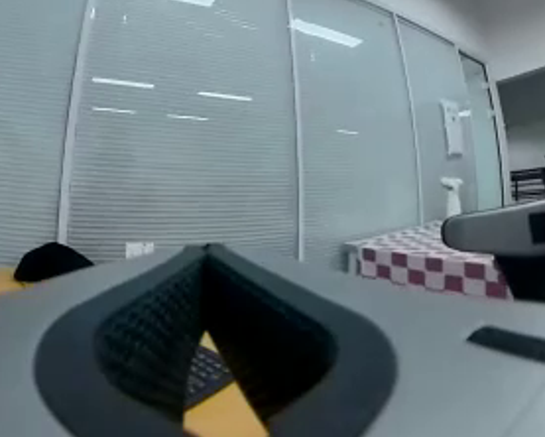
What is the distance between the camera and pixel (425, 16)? Around 8.3 feet.
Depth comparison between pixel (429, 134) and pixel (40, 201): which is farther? Pixel (429, 134).
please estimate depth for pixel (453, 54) Around 9.5 feet.
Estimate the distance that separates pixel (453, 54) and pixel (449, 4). Around 2.5 feet.
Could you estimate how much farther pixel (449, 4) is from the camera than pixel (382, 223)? Around 2.5 feet.
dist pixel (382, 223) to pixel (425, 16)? Around 7.2 feet.
